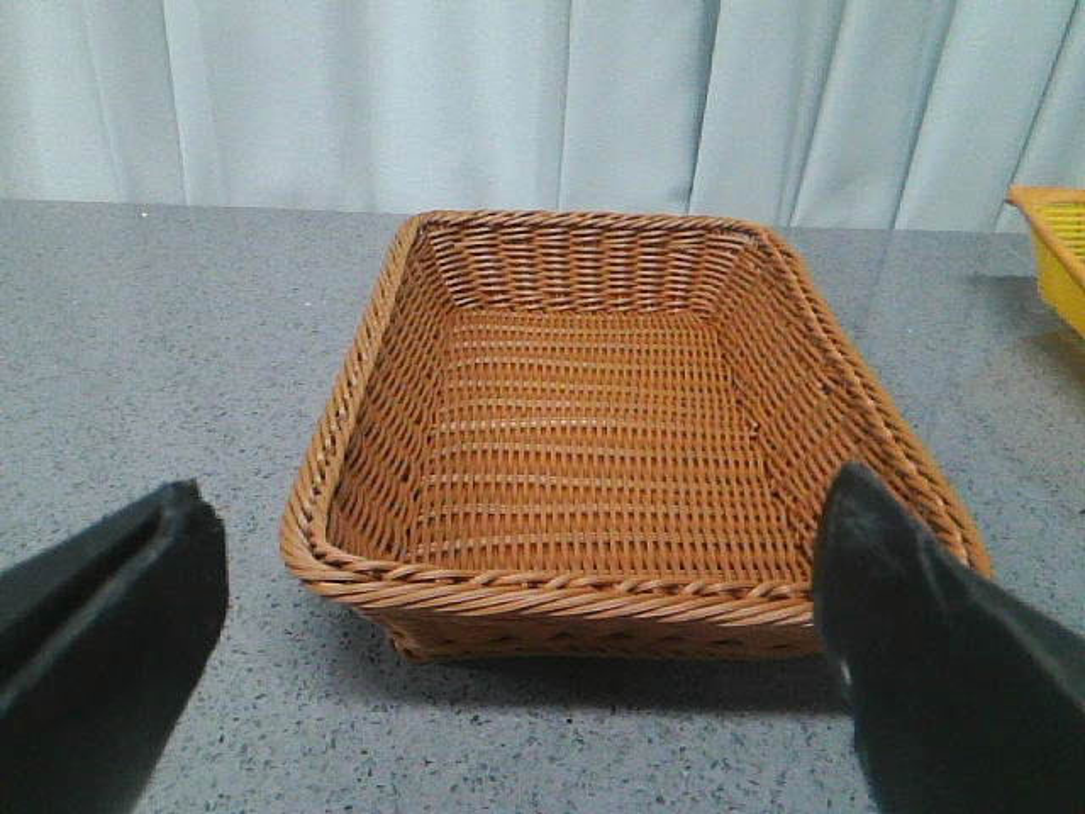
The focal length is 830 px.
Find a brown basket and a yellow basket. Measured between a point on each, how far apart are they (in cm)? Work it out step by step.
Brown basket: at (594, 419), depth ≈ 44.1 cm
Yellow basket: at (1053, 211), depth ≈ 58.3 cm
Offset in the image plane ≈ 35.5 cm
Depth offset = 58.3 - 44.1 = 14.2 cm
Distance = √(offset in the image plane² + depth offset²) = √(35.5² + 14.2²) = 38.2 cm
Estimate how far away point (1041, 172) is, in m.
0.727
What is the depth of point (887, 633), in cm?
8.6
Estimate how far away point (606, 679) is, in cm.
30.9
